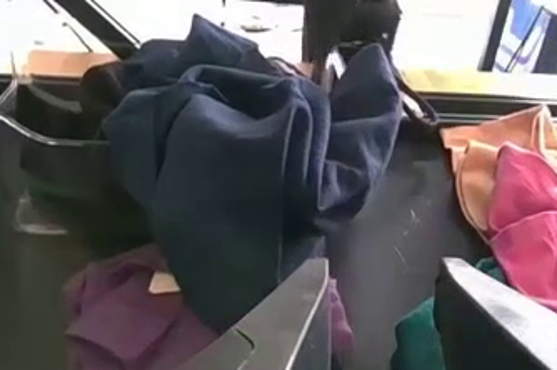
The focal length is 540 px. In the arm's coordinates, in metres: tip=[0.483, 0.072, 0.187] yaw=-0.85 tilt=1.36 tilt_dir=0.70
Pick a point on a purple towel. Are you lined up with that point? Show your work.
Purple towel: pixel (120, 310)
Where the gripper would land if lowered straight down: below the picture
Error right in the picture ≈ -0.114 m
Error up in the picture ≈ 0.127 m
Picture right, in the arm's axes = (cos(yaw), sin(yaw)) = (cos(-0.85), sin(-0.85)) = (0.660, -0.751)
Picture up, in the arm's axes = (-sin(yaw), cos(yaw)) = (0.751, 0.660)
Move = error right × picture right + error up × picture up = -0.114 × (0.660, -0.751) + 0.127 × (0.751, 0.660) = (0.020, 0.169) m
Target = tip + move = (0.483, 0.072) + (0.020, 0.169) = (0.503, 0.241) m
Length of the move = √(0.020² + 0.169²) = 0.170 m
Lined up (within 0.02 m)? 0.170 ≥ 0.02, so no
